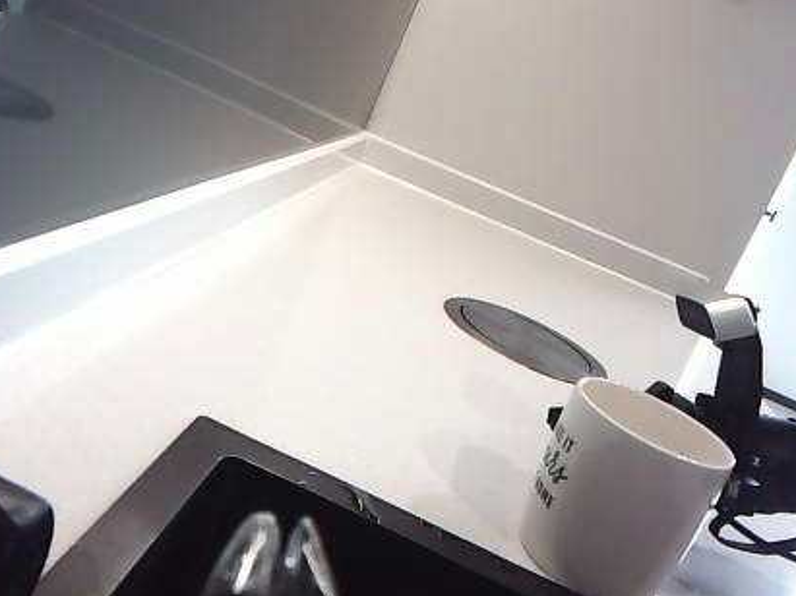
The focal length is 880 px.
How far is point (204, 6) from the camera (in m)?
0.616
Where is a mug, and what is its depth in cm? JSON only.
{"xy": [632, 473], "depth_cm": 43.5}
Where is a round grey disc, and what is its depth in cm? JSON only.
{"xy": [520, 337], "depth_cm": 83.4}
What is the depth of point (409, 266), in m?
0.944
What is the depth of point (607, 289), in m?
1.211
